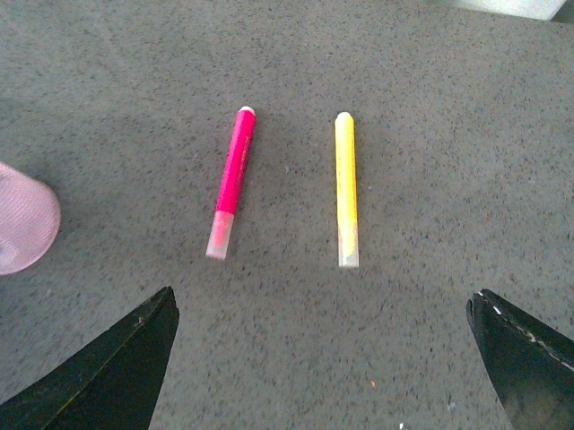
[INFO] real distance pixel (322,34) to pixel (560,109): 23.0 centimeters
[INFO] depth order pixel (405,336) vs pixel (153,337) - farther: pixel (405,336)
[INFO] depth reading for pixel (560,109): 31.9 centimeters
